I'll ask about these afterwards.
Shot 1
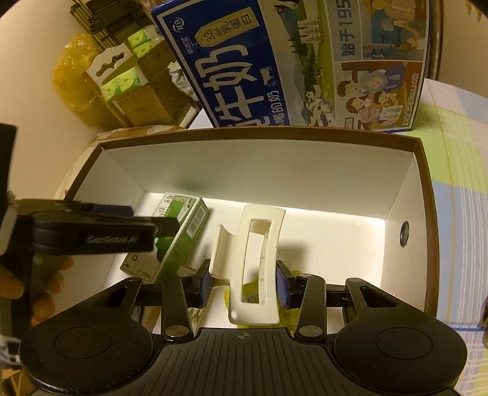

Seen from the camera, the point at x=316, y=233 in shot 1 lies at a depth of 22.9 centimetres.
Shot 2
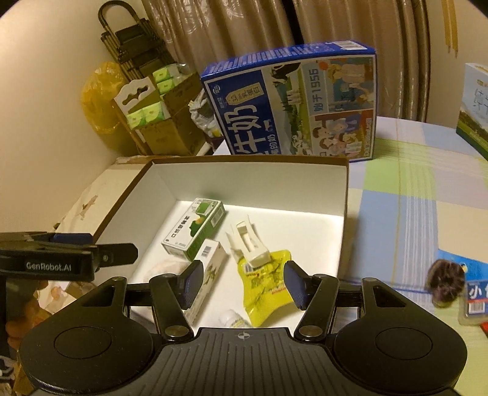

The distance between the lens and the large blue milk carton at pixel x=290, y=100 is 32.7 centimetres.
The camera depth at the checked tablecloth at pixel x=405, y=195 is 32.9 centimetres.
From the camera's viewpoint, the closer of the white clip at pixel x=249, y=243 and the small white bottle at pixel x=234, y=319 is the small white bottle.
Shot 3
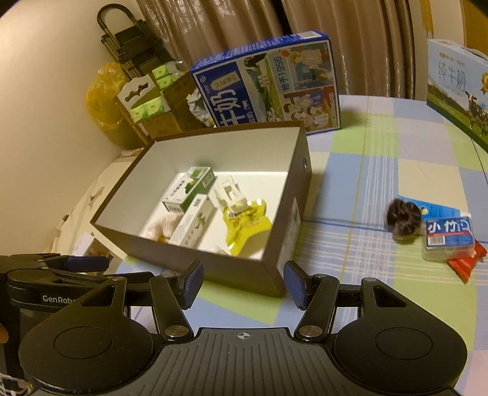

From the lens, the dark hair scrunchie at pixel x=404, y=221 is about 26.8 centimetres away.
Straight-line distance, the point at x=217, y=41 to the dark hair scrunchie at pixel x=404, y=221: 172.4 centimetres.
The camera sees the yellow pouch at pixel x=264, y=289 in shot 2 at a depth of 27.9 centimetres.
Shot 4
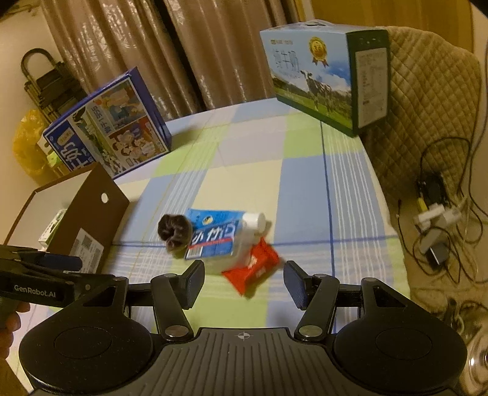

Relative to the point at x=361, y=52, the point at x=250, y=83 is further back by 109.3 centimetres.
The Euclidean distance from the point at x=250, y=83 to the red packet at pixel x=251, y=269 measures 143.6 centimetres.
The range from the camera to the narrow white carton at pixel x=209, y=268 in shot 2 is 31.5 centimetres.
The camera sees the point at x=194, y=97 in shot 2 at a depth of 117.2 centimetres.
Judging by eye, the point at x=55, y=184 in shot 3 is 117.6 centimetres from the camera.
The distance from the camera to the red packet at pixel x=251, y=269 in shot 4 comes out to 25.6 centimetres.
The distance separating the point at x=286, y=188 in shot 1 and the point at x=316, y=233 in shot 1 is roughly 5.8 centimetres.
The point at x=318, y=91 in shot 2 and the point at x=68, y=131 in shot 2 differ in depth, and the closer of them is the point at x=318, y=91 in shot 2.
